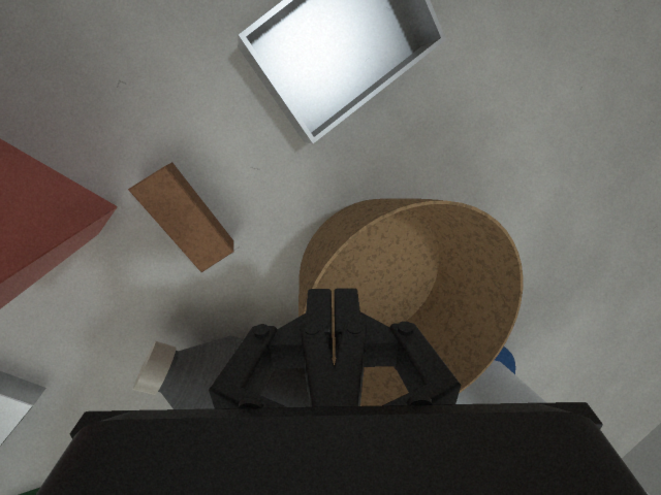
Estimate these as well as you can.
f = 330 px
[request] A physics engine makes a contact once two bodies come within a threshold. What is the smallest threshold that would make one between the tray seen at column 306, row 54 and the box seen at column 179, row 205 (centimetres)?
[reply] approximately 7.4 cm
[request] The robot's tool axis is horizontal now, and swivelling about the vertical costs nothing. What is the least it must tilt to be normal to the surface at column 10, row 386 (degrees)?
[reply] approximately 0°
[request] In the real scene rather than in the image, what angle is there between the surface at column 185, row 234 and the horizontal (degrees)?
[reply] approximately 0°
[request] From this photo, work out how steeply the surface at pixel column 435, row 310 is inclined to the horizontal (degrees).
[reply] approximately 79°
